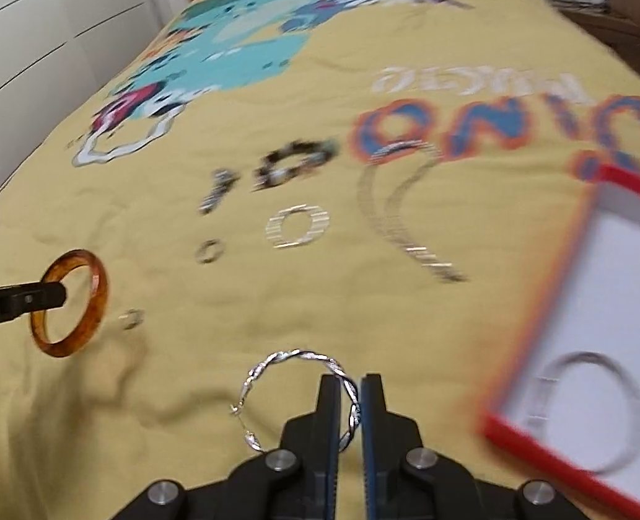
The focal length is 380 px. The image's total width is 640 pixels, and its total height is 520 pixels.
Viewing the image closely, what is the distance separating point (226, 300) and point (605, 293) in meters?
0.253

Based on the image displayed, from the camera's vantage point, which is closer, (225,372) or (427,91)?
(225,372)

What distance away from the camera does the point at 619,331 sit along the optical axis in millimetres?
172

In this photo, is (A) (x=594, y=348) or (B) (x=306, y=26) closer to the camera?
(A) (x=594, y=348)

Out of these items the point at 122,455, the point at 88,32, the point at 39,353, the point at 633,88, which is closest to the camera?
the point at 122,455

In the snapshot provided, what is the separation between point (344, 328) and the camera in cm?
22.0

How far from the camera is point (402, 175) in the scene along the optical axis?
305 millimetres

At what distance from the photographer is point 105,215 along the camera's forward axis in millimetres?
381

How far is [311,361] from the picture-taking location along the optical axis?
0.210m

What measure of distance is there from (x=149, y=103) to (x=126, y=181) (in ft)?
0.929

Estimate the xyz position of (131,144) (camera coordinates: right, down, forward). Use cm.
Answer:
(-28.7, -17.7, 50.6)

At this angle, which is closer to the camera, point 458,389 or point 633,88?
point 458,389

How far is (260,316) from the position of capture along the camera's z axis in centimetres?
23.9

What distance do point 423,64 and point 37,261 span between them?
57.1 cm

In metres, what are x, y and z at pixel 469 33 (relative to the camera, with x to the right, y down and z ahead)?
(0.265, -0.426, 0.573)

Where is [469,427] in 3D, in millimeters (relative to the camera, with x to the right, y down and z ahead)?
(74, 83, 166)

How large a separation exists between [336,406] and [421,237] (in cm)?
17.7

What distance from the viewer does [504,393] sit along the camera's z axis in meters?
0.160

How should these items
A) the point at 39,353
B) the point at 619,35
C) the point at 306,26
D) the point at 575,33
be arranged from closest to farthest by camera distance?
the point at 39,353, the point at 575,33, the point at 306,26, the point at 619,35

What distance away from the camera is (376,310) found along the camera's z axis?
0.735ft

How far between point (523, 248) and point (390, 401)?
0.135 m

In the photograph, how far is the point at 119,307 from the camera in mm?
282

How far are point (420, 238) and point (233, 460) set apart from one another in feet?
0.604
